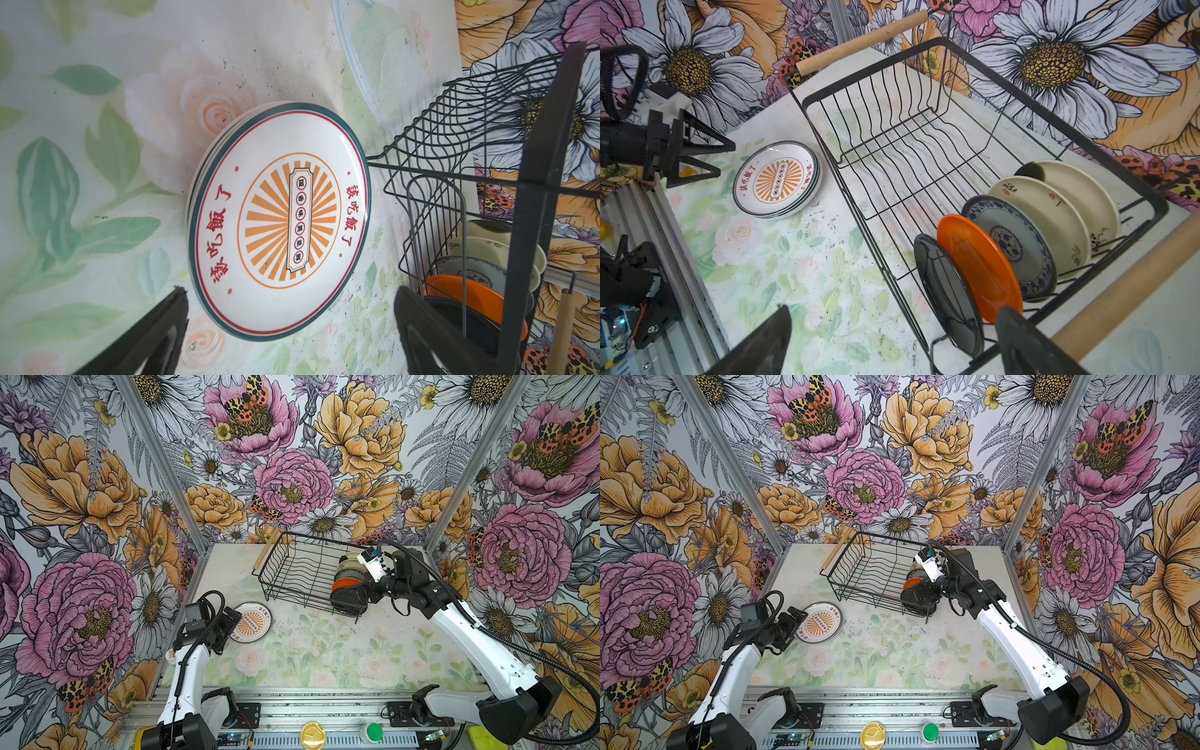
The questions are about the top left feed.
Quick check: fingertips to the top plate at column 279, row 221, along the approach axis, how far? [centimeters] 8.0 centimeters
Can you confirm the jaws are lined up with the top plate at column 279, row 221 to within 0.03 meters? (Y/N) Y
